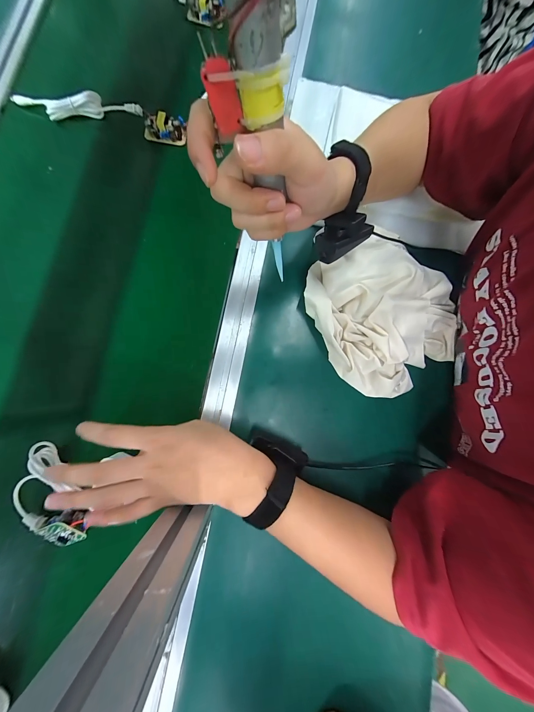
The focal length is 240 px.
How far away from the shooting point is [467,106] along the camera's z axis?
0.807 feet

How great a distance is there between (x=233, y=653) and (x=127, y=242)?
63.4cm

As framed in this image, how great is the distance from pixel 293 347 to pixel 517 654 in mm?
372

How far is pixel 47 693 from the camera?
93mm

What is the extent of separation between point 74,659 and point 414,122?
1.703 ft

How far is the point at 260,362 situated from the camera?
0.43 m

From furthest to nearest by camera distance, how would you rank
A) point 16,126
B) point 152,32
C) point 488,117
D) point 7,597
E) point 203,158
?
1. point 152,32
2. point 16,126
3. point 7,597
4. point 488,117
5. point 203,158

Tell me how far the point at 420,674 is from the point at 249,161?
58.5cm

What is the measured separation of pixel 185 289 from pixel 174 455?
1.183 ft

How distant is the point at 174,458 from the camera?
0.717 ft

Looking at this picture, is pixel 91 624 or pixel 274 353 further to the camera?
pixel 274 353

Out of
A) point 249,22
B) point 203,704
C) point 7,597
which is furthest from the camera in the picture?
point 7,597

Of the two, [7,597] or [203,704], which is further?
[7,597]

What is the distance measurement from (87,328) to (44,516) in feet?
0.98

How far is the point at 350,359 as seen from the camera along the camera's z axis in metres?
0.31

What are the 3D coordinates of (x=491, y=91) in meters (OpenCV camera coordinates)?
(0.215, -0.252, 0.228)

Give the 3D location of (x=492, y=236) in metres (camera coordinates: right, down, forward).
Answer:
(0.245, -0.130, 0.259)

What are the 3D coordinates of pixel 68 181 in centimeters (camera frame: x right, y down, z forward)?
(-35.8, -31.5, 43.0)

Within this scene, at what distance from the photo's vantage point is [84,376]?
44.1 cm

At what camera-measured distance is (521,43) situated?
2.049 ft

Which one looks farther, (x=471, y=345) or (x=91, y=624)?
(x=471, y=345)

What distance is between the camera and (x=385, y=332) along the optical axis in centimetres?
29.0

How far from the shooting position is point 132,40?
0.73 meters
